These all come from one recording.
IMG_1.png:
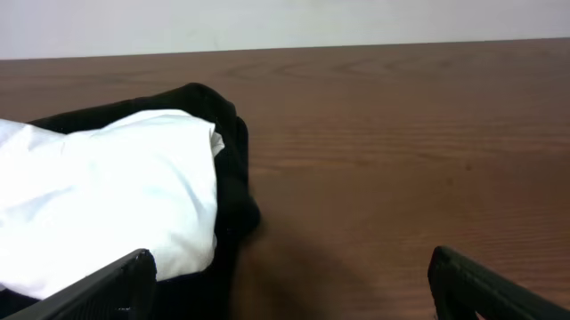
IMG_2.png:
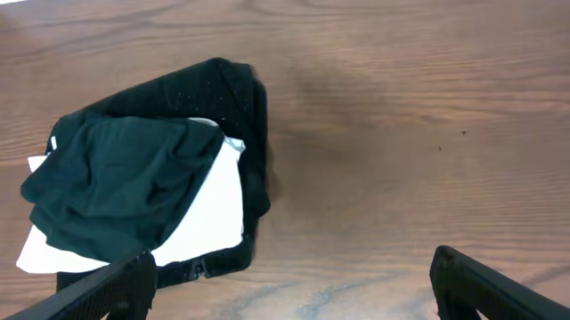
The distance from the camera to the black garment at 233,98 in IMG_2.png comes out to 0.358 m.
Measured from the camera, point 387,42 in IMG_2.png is 0.425 m away.
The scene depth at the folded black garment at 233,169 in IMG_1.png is 0.239 m.
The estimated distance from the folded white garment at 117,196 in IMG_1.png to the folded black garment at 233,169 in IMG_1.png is 0.090 m.
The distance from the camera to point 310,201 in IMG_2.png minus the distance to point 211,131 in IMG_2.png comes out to 0.072 m.
